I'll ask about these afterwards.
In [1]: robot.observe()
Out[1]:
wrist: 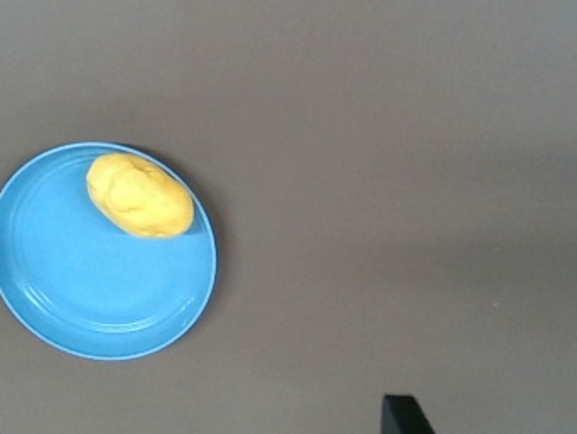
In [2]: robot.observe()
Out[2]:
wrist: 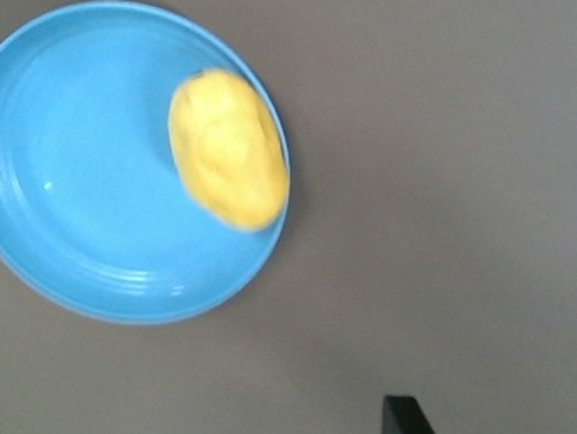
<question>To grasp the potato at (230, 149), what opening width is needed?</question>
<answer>5.4 cm</answer>
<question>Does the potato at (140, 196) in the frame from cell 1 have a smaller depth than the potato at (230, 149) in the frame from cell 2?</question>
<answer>No</answer>
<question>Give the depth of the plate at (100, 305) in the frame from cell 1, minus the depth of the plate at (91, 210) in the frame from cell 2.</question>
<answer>18.1 cm</answer>
